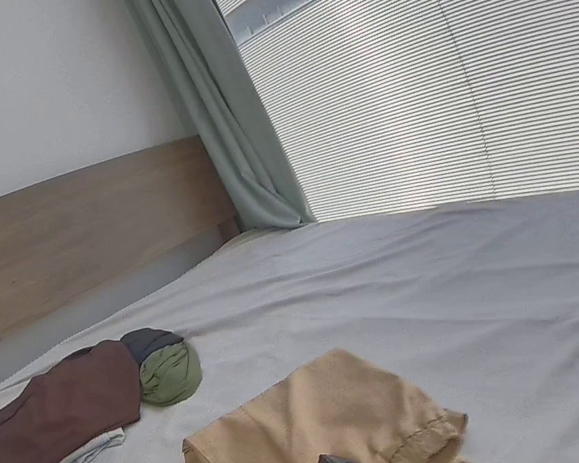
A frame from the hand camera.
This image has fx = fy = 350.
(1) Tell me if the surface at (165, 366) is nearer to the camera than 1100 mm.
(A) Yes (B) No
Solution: A
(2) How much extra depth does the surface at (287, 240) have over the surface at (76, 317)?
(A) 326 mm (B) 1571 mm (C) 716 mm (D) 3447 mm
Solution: A
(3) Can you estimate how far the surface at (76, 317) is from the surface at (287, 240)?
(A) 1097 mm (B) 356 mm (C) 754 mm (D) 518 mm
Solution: C
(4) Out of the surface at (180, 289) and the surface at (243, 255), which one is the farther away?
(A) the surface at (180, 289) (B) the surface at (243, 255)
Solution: B
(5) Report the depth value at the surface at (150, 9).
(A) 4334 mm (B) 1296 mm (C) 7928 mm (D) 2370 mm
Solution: B
